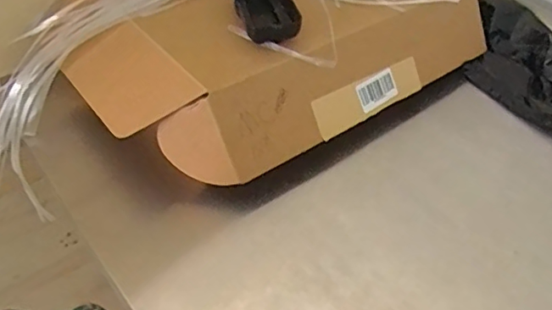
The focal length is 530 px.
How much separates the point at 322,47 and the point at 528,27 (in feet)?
0.94

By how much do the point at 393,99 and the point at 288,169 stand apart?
0.14m

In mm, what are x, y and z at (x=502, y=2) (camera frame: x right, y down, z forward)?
(270, -182, 614)

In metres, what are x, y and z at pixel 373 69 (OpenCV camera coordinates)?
(0.097, -0.085, 0.516)

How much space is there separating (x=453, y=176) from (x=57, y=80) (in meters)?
0.39

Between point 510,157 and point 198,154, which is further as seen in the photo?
point 510,157

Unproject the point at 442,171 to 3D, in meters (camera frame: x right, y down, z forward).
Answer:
(0.158, 0.016, 0.498)

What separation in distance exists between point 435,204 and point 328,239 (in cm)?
10.5

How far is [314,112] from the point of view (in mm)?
482

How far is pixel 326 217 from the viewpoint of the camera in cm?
45.9

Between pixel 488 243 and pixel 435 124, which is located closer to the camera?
pixel 488 243

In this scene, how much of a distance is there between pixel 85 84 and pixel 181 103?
0.11m

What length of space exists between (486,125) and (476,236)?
155 mm

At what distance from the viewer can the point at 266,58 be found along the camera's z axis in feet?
1.53

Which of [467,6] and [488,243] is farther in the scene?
[467,6]

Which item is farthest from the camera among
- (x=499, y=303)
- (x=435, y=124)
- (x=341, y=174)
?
(x=435, y=124)

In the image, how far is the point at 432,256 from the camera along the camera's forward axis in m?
0.43

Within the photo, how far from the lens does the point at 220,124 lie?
44.1 cm

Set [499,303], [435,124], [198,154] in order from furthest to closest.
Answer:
1. [435,124]
2. [198,154]
3. [499,303]

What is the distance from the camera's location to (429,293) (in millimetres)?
409

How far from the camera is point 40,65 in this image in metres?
0.52

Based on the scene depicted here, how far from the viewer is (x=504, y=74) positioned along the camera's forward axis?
1.943 feet

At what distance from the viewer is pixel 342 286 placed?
41.4cm
